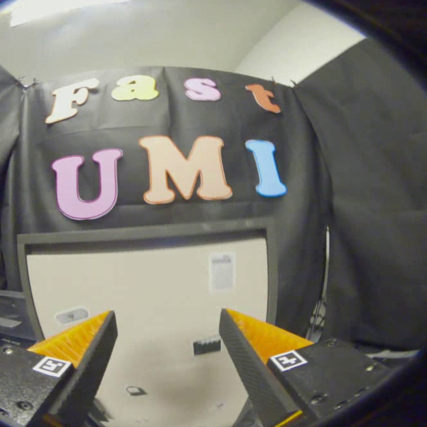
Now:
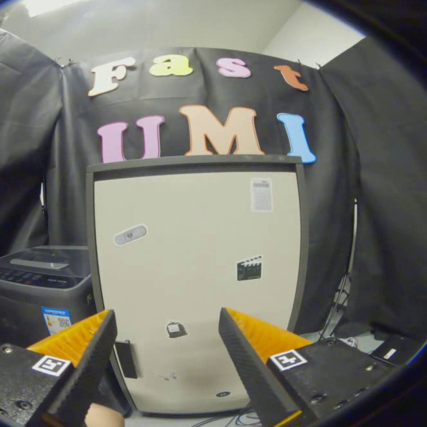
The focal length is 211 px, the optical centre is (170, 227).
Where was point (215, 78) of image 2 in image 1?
[181, 103]
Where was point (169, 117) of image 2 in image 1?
[128, 150]
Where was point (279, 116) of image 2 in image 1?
[248, 143]
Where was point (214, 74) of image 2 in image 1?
[181, 97]
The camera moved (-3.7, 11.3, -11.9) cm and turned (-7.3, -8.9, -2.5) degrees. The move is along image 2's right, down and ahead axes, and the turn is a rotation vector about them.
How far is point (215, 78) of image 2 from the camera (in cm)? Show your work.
In image 1: (181, 103)
Lens distortion: too large to triangulate
Estimated depth ≈ 73.8 cm
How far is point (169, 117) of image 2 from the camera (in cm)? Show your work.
In image 1: (128, 150)
Lens distortion: too large to triangulate
Estimated depth ≈ 76.8 cm
